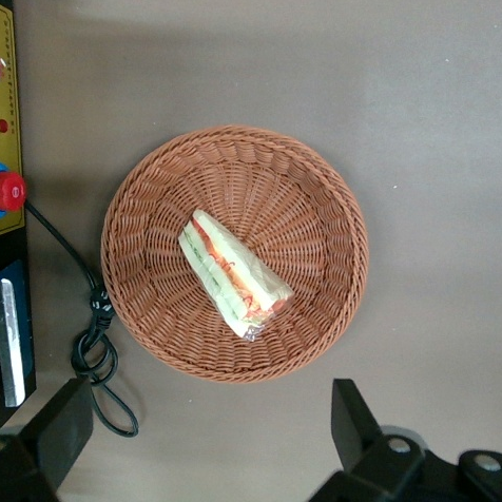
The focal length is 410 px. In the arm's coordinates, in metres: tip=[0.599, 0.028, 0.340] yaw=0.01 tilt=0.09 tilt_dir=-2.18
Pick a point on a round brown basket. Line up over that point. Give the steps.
Round brown basket: at (321, 196)
Going straight down, the gripper lands at: (248, 232)
Offset right in the image ≈ 0.081 m
Offset up in the image ≈ 0.042 m
Image right, in the arm's axes = (cos(yaw), sin(yaw)) = (cos(0.01), sin(0.01)) = (1.000, 0.010)
Image up, in the arm's axes = (-sin(yaw), cos(yaw)) = (-0.010, 1.000)
Move = offset right · image right + offset up · image up = 0.081 · (1.000, 0.010) + 0.042 · (-0.010, 1.000) = (0.081, 0.043) m
Goal = tip + move = (0.599, 0.028) + (0.081, 0.043) = (0.680, 0.071) m
Length of the move = √(0.081² + 0.043²) = 0.092 m
Already lined up (within 0.02 m)? 0.092 ≥ 0.02, so no
